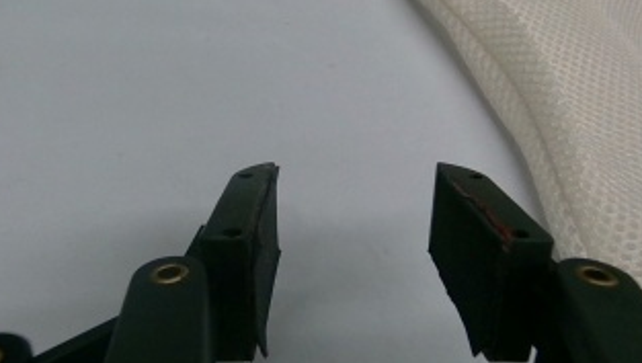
Measure point <563, 187> to point <528, 273>, straight line.
A: 10.2 cm B: 22.4 cm
A

For this image, determine the depth of point <66, 238>.
A: 6.5 cm B: 11.8 cm
B

Is the distance from the camera to point <528, 273> smaller than the distance from the camera to point <97, 177>?
A: No B: Yes
B

Now determine: point <405, 284> or point <423, 87>, which is farther from the camera?
A: point <423, 87> B: point <405, 284>
A

How far back from the lens is point <386, 122>?
A: 6.9 cm B: 11.0 cm C: 17.5 cm D: 4.3 cm
C

